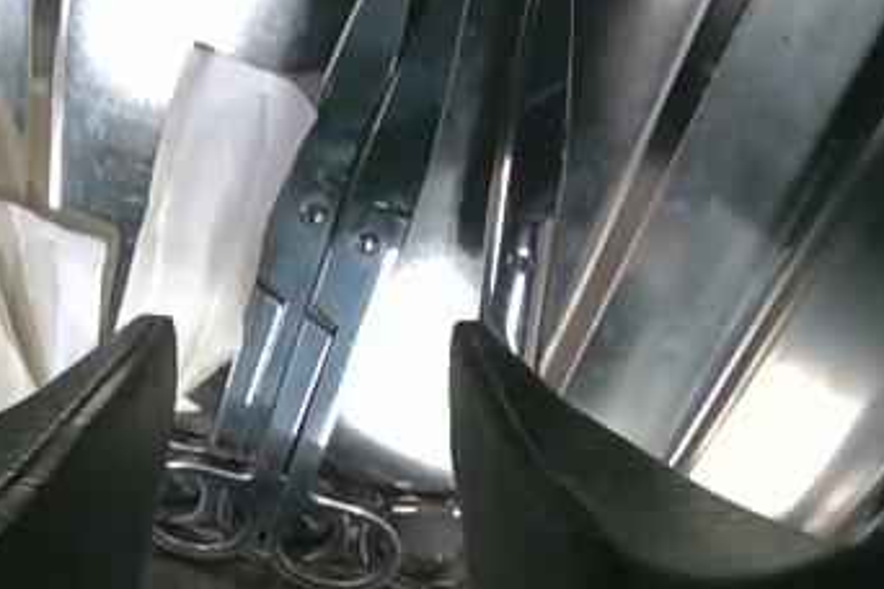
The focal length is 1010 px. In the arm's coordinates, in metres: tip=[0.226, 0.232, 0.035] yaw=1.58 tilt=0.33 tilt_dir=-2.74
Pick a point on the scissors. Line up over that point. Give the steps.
Scissors: at (350, 195)
Spot straight below the gripper: (322, 291)
Offset right in the picture ≈ 0.004 m
Offset up in the picture ≈ 0.017 m
Picture right, in the arm's axes = (cos(yaw), sin(yaw)) = (cos(1.58), sin(1.58)) = (-0.009, 1.000)
Picture up, in the arm's axes = (-sin(yaw), cos(yaw)) = (-1.000, -0.009)
Move = offset right · picture right + offset up · picture up = 0.004 · (-0.009, 1.000) + 0.017 · (-1.000, -0.009) = (-0.017, 0.004) m
New position = tip + move = (0.226, 0.232) + (-0.017, 0.004) = (0.209, 0.236) m
Distance to move = √((-0.017)² + 0.004²) = 0.017 m
Lined up to begin with (within 0.02 m)? 0.017 < 0.02, so yes
